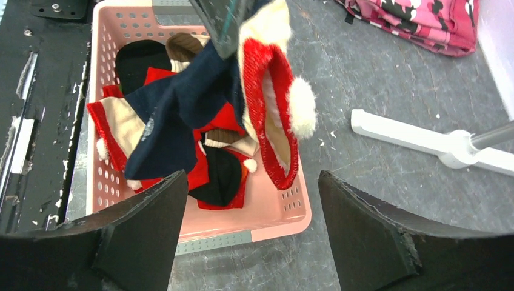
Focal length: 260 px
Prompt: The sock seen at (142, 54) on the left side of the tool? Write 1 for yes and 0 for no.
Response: 1

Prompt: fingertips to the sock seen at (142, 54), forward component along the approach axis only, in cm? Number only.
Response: 23.8

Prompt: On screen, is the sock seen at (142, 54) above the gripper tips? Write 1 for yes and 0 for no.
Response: 1

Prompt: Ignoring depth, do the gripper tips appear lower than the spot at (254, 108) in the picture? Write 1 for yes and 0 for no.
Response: 1

